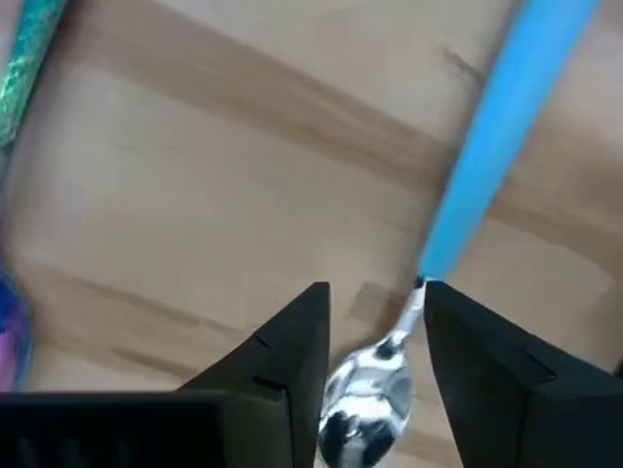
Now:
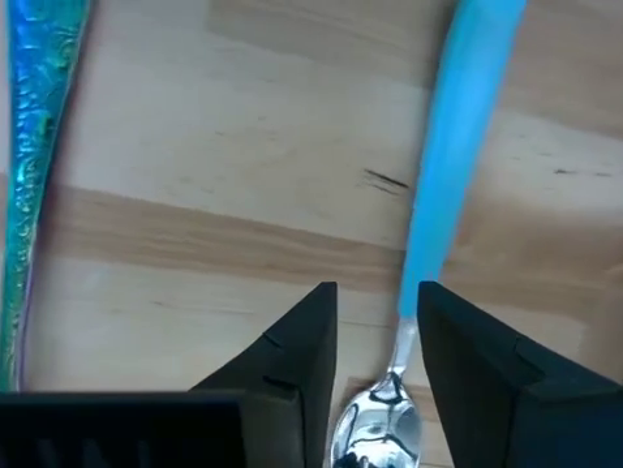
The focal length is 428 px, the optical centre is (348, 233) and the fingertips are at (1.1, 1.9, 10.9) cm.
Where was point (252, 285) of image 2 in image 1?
[282, 148]
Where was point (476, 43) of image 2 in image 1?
out of view
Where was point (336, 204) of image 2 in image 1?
[400, 77]
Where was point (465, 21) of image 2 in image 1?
out of view
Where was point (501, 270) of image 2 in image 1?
[549, 198]
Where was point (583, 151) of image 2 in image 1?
out of view
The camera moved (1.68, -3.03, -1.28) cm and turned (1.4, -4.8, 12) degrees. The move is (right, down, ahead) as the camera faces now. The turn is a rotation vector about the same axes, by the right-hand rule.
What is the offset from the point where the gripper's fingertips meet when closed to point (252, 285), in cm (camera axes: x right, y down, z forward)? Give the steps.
Match in image 1: (282, 148)
Lens distortion: small
Without the rotation = (282, 148) rotated by (-1.4, 4.8, -12) degrees = (303, 171)
Parallax in y = 171 - 285 = -114 px
Pixels from centre = 171 - 233 = -62 px
Depth = (focal length × move down - pixels from centre × move ahead) / parallax = (428 × (-3.03) - (-62) × (-1.28)) / (-114) = (-1296.84 - 79.36) / (-114) = -1376.2 / (-114) = 12.1 cm
Right of the camera = (x - centre x) × depth / focal length = (252 - 348) × 12.1 / 428 = -2.7 cm
Down from the camera = (y - centre y) × depth / focal length = (285 - 233) × 12.1 / 428 = 1.5 cm
From the fingertips = (right, down, depth) - fingertips = (-2.7, 1.5, 12.1) - (1.1, 1.9, 10.9) = (-3.8, -0.4, 1.2) cm
Would closing now pinch that exact spot? maybe
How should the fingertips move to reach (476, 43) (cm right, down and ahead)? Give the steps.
Match in image 1: out of view, so can't triangulate
Depth by eye ≈ 10.2 cm
Right of the camera = (x - centre x) × depth / focal length = (476 - 348) × 10.2 / 428 = 3.1 cm
Down from the camera = (y - centre y) × depth / focal length = (43 - 233) × 10.2 / 428 = -4.5 cm
From the fingertips = (right, down, depth) - fingertips = (3.1, -4.5, 10.2) - (1.1, 1.9, 10.9) = (2.0, -6.4, -0.7) cm
Would closing now pinch that exact spot? no
